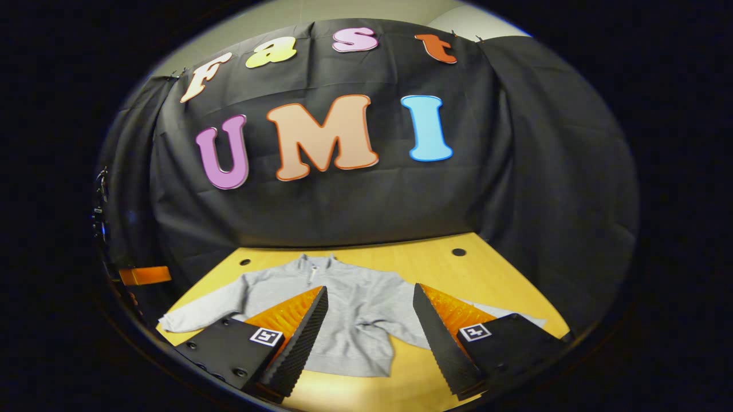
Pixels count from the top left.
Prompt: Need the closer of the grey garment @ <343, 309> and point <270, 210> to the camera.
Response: The grey garment @ <343, 309> is closest.

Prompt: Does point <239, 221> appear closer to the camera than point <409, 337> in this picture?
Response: no

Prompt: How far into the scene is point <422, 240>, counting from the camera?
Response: 0.743 m or so.

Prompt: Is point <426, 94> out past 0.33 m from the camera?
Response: yes

